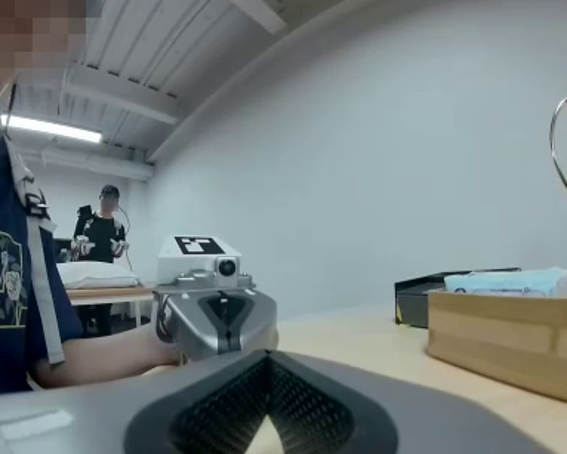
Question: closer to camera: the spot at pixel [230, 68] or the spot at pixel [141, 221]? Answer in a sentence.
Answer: The spot at pixel [230, 68] is closer.

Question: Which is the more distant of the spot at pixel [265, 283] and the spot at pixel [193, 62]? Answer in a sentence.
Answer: It's the spot at pixel [193, 62].

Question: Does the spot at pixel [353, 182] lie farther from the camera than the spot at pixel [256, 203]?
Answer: No

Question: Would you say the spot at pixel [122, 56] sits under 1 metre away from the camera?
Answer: No

